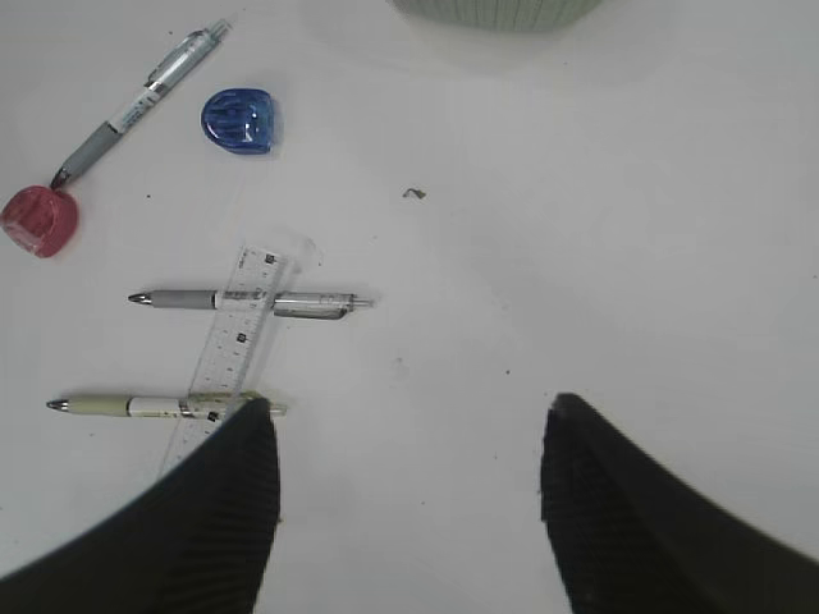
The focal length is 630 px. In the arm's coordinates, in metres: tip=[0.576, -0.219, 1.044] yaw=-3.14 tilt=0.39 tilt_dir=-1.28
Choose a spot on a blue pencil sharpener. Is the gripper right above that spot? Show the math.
Blue pencil sharpener: pixel (238, 122)
Where the gripper would land: (447, 302)
Offset right in the picture ≈ -0.125 m
Offset up in the picture ≈ 0.107 m
Picture right, in the arm's axes = (cos(yaw), sin(yaw)) = (cos(-3.14), sin(-3.14)) = (-1.000, -0.002)
Picture up, in the arm's axes = (-sin(yaw), cos(yaw)) = (0.002, -1.000)
Move = offset right × picture right + offset up × picture up = -0.125 × (-1.000, -0.002) + 0.107 × (0.002, -1.000) = (0.125, -0.107) m
Goal = tip + move = (0.576, -0.219) + (0.125, -0.107) = (0.701, -0.326) m
Distance to move = √(0.125² + (-0.107)²) = 0.165 m
Lined up (within 0.02 m)? 0.165 ≥ 0.02, so no
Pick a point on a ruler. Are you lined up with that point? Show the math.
Ruler: pixel (245, 333)
Where the gripper would land: (447, 302)
Offset right in the picture ≈ -0.121 m
Offset up in the picture ≈ -0.019 m
Picture right, in the arm's axes = (cos(yaw), sin(yaw)) = (cos(-3.14), sin(-3.14)) = (-1.000, -0.002)
Picture up, in the arm's axes = (-sin(yaw), cos(yaw)) = (0.002, -1.000)
Move = offset right × picture right + offset up × picture up = -0.121 × (-1.000, -0.002) + (-0.019) × (0.002, -1.000) = (0.121, 0.019) m
Goal = tip + move = (0.576, -0.219) + (0.121, 0.019) = (0.697, -0.200) m
Distance to move = √(0.121² + 0.019²) = 0.122 m
Lined up (within 0.02 m)? 0.122 ≥ 0.02, so no
